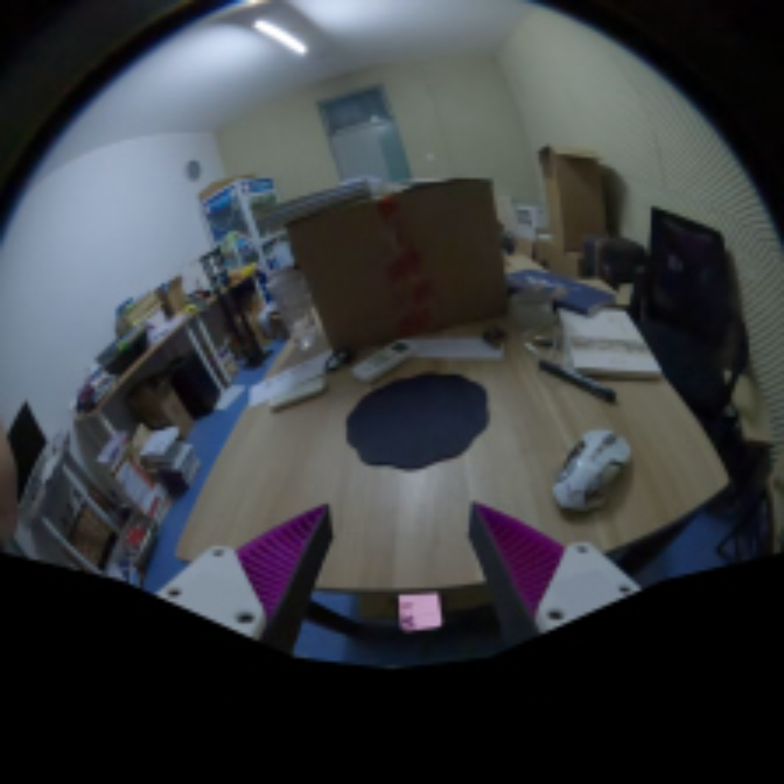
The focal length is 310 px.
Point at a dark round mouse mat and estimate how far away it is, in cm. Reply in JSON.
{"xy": [418, 421], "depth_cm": 44.3}
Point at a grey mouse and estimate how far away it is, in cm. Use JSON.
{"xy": [596, 467], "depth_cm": 25.8}
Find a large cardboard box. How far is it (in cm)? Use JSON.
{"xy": [407, 267], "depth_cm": 57.3}
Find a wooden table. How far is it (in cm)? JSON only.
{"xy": [334, 484], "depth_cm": 38.6}
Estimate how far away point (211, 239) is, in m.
2.766
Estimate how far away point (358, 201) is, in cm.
49.4
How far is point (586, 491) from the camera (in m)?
0.253
